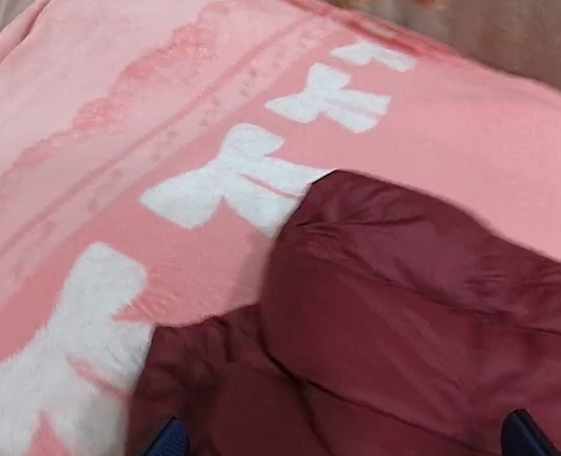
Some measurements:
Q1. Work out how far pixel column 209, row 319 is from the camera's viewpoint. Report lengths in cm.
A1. 16.3 cm.

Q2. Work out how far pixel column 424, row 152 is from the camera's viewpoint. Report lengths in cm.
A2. 31.7 cm.

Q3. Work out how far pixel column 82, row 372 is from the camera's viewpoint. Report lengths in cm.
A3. 14.5 cm.

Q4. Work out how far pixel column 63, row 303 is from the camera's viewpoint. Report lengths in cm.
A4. 17.0 cm.

